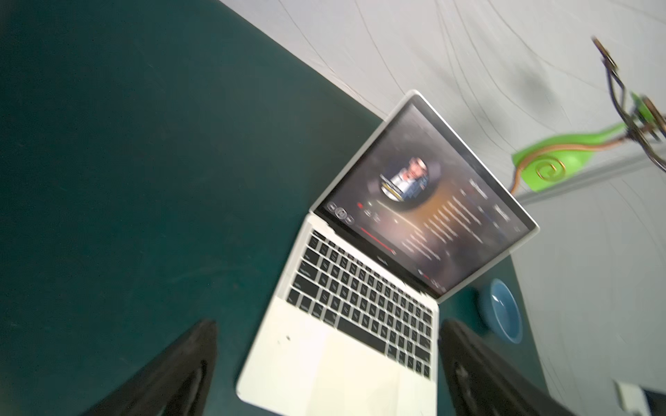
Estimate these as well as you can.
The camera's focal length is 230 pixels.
Need to know the nearer one: the point at (79, 394) or the point at (495, 218).
=> The point at (79, 394).
What's the distance to the point at (448, 43) from the camera position?
=> Around 44.8 cm.
Can you estimate how far the point at (448, 43) is from the point at (79, 394)?
=> Around 65.4 cm.
Of the two, the point at (246, 402) and the point at (326, 144), which is closest to the camera?
=> The point at (246, 402).
